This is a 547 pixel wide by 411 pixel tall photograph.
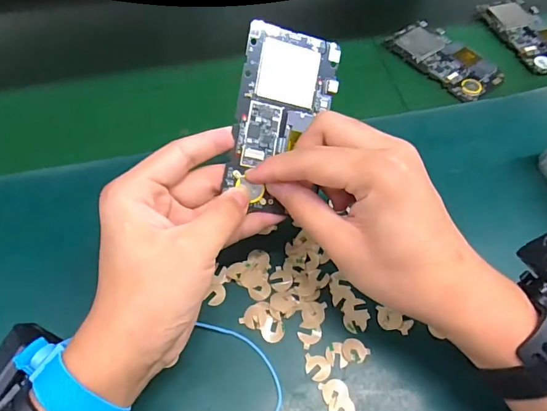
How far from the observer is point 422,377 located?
0.295 m

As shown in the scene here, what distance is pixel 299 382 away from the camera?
29.0cm

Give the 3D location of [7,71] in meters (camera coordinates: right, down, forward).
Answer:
(-0.495, -0.248, 0.774)

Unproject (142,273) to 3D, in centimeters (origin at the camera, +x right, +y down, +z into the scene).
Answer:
(-6.9, 3.6, 22.1)

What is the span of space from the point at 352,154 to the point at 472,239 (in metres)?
0.177

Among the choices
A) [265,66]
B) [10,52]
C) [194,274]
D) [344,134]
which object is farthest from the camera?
[10,52]

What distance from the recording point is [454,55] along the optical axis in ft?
1.516

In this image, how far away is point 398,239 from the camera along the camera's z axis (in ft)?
0.732

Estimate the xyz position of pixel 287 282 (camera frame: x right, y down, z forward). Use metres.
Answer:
(0.011, 0.060, 0.326)

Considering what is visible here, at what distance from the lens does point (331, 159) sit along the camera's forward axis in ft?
0.779

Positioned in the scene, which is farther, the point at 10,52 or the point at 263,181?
the point at 10,52

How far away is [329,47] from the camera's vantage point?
11.73 inches

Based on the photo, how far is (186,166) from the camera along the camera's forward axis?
10.41 inches

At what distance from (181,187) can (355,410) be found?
0.190m

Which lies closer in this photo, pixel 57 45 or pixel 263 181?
pixel 263 181

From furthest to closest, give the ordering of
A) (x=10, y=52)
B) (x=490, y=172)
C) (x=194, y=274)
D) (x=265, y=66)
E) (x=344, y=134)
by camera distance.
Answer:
(x=10, y=52)
(x=490, y=172)
(x=265, y=66)
(x=344, y=134)
(x=194, y=274)

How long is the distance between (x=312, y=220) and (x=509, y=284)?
12.0 centimetres

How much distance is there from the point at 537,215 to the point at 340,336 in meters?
0.198

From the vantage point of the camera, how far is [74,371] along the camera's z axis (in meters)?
0.216

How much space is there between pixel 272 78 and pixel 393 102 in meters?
0.204

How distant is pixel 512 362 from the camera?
0.222 metres

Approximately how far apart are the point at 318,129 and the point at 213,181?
7.7cm
